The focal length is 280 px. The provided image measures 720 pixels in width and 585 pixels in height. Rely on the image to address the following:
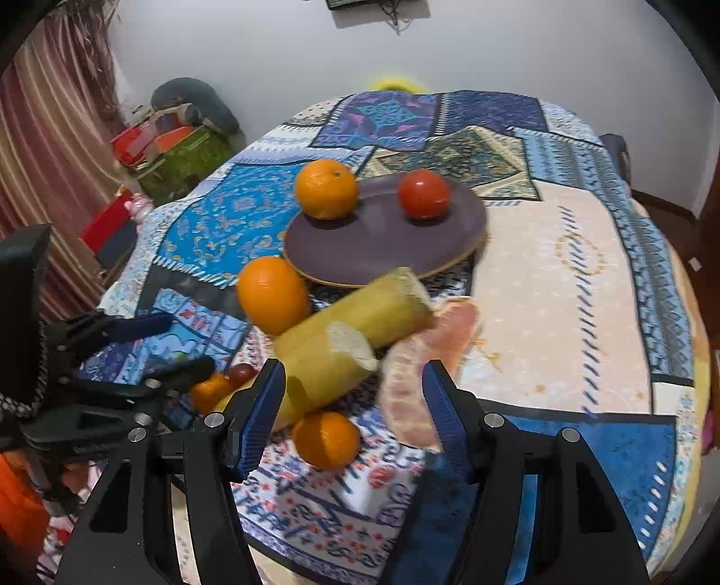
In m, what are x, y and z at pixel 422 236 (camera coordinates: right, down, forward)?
(0.064, -0.056, 0.241)

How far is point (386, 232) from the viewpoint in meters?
0.259

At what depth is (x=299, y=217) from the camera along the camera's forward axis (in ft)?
0.953

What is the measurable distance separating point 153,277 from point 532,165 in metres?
0.547

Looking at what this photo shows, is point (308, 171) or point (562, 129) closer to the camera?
point (308, 171)

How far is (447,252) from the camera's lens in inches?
8.20

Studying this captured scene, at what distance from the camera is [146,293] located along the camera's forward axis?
30.6 cm

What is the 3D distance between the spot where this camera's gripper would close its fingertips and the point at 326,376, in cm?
1.5

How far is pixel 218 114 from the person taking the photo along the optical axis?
3.725 feet

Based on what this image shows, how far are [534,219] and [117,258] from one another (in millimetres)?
1178

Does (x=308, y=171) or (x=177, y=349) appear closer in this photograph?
(x=177, y=349)

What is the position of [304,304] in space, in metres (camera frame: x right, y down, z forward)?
(-0.033, 0.004, 0.198)

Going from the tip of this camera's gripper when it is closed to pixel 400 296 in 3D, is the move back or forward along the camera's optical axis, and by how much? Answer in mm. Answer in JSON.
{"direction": "forward", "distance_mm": 21}

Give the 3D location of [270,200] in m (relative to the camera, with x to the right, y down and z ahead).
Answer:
(-0.108, -0.131, 0.343)

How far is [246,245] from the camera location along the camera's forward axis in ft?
0.980

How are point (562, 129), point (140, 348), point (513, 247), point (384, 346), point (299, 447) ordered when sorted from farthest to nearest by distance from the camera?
point (562, 129) > point (140, 348) > point (513, 247) > point (384, 346) > point (299, 447)

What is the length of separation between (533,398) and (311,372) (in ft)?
0.448

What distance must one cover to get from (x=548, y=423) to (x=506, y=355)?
0.056 meters

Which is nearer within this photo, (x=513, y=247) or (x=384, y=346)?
(x=384, y=346)

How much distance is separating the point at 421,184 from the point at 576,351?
7.44 inches

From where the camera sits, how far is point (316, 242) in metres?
0.269

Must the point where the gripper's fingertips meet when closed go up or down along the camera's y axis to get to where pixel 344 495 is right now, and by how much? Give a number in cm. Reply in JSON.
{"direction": "down", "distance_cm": 7.5}

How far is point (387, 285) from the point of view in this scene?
15.6 cm

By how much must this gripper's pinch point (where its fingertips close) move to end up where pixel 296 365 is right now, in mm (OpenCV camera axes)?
(-29, -2, 10)

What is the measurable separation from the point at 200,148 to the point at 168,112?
324 mm

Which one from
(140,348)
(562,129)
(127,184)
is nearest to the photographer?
(140,348)

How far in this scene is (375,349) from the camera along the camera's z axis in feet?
0.544
